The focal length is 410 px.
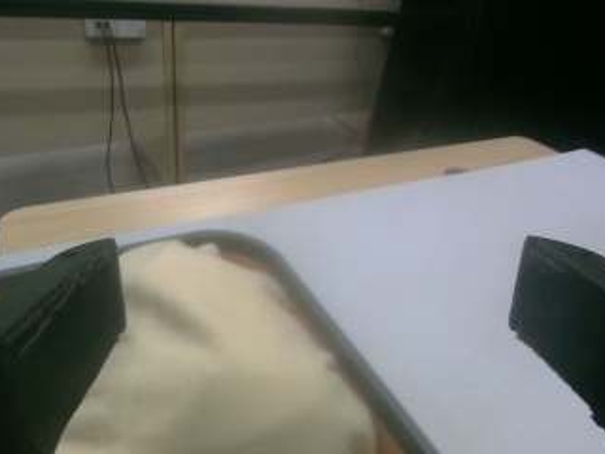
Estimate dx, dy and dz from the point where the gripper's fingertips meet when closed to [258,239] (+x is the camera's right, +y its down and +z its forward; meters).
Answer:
(-0.042, 0.003, 0.253)

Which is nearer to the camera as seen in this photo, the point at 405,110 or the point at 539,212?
the point at 539,212

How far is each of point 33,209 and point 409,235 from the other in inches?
14.63

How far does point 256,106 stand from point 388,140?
0.54 meters

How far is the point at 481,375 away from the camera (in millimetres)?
284

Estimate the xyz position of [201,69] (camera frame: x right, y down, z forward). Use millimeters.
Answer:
(-341, -530, 1355)

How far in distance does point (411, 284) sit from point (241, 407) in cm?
24.8

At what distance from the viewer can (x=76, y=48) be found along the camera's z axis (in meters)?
1.10

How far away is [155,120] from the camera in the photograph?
135.7 cm

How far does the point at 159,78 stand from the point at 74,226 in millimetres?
1057

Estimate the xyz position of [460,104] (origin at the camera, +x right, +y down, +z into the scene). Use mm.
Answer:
(518, -403, 1389)

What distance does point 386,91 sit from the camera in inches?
60.85

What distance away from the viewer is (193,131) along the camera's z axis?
4.880 feet

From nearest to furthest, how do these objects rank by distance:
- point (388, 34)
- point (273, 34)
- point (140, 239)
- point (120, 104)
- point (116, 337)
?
1. point (116, 337)
2. point (140, 239)
3. point (120, 104)
4. point (273, 34)
5. point (388, 34)

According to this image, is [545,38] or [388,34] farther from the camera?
[388,34]

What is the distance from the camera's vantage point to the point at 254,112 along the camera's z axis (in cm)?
155.5

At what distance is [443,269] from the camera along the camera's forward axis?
372mm

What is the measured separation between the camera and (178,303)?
0.14 meters

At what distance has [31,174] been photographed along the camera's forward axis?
121.1cm

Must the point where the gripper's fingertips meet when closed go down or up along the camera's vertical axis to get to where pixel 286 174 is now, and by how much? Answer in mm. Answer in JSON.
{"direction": "up", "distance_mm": 73}

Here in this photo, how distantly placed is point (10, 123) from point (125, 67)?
368mm

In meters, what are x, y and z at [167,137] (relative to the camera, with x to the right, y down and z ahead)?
(-0.477, -0.316, 1.414)

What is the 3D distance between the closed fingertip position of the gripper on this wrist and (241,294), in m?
0.05

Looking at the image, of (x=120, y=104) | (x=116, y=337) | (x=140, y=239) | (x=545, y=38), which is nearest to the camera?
(x=116, y=337)

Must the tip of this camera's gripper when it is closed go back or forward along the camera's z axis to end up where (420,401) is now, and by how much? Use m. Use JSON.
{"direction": "forward", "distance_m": 0.146}

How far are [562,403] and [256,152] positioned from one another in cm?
150.1

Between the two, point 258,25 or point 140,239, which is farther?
point 258,25
